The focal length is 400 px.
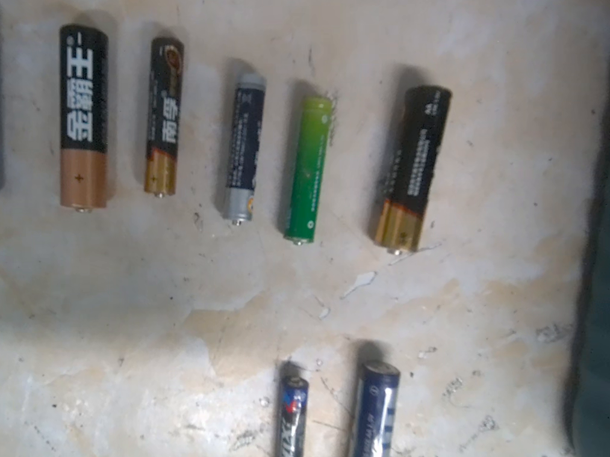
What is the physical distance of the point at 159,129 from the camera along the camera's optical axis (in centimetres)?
12.0

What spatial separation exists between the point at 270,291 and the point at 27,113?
0.096 meters

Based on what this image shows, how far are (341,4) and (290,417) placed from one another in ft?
0.426

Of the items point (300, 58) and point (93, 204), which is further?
point (300, 58)

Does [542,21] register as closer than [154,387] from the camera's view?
No

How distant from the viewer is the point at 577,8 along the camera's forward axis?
0.536 feet

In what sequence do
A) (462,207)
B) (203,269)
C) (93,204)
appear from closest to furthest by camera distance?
(93,204) < (203,269) < (462,207)

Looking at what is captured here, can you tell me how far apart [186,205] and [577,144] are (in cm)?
14.0

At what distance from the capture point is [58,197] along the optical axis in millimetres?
121

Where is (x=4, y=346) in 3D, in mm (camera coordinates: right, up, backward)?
(-102, -37, -119)

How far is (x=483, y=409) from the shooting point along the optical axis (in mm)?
168

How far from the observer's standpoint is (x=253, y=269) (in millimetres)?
140

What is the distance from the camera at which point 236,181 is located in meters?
0.128

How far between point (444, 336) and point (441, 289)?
0.017m

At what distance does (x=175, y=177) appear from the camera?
12.6 centimetres

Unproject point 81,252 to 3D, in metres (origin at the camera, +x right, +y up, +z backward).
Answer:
(-0.075, -0.007, -0.124)

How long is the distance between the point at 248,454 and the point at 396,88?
13.3cm

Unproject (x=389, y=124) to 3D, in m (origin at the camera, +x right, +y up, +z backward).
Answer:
(0.027, 0.032, -0.149)

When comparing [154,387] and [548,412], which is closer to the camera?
[154,387]

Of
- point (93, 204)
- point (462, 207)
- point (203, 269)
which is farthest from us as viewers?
point (462, 207)

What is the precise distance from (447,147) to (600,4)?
0.218 ft

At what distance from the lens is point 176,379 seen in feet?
0.444

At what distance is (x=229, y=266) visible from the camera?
13.8 cm
